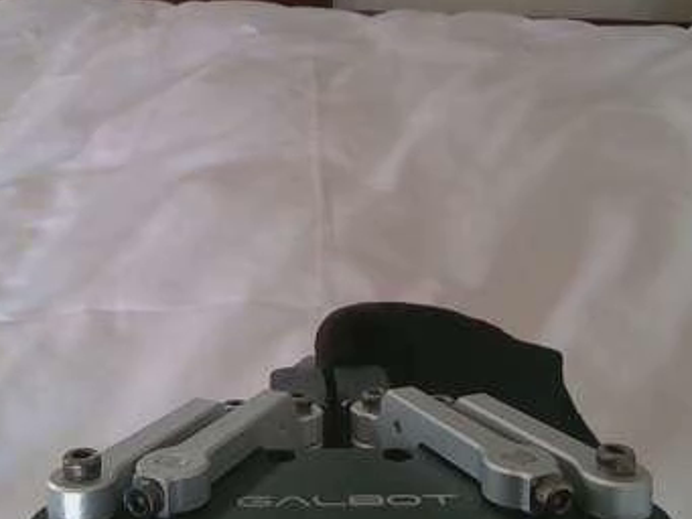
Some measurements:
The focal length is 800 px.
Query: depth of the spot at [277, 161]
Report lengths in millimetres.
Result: 689
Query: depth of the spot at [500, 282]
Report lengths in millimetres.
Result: 564
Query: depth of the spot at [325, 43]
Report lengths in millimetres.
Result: 983
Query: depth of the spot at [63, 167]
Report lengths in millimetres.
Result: 667
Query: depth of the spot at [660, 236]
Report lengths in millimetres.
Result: 632
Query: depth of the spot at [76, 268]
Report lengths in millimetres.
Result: 541
